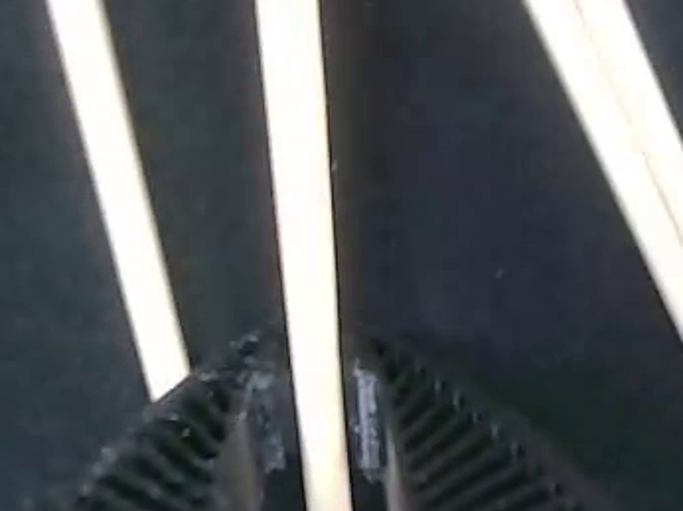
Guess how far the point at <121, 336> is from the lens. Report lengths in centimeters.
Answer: 13.3 centimeters
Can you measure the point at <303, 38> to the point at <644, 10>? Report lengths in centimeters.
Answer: 4.9 centimeters
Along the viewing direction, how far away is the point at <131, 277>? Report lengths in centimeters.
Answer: 13.0 centimeters
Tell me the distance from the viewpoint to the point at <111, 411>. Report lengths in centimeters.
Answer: 13.7 centimeters
